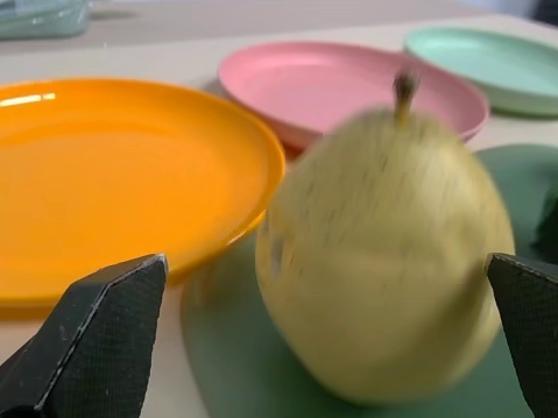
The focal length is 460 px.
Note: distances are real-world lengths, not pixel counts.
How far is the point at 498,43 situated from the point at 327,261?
20.05 inches

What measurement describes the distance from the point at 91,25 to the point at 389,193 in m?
0.495

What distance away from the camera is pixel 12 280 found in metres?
0.169

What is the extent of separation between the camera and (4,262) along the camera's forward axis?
17.8cm

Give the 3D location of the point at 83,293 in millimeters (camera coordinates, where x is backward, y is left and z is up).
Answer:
(-72, 31, -14)

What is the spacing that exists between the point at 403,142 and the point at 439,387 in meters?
0.063

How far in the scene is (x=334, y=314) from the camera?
4.18 inches

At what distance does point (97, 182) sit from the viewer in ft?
0.767

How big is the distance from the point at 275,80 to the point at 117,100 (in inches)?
5.04

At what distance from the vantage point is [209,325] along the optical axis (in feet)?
0.528

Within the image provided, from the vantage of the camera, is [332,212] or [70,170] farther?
[70,170]

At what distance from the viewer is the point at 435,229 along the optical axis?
9.8 centimetres

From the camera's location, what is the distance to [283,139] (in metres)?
0.275

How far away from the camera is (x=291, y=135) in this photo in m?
0.270

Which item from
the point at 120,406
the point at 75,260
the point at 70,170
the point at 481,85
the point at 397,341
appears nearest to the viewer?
the point at 120,406

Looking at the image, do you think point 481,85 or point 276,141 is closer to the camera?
point 276,141

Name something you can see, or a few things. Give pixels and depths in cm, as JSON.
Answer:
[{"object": "pear", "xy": [386, 263], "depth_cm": 10.0}]

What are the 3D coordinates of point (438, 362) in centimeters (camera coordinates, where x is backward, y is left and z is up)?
(-10.6, -3.8, -3.6)
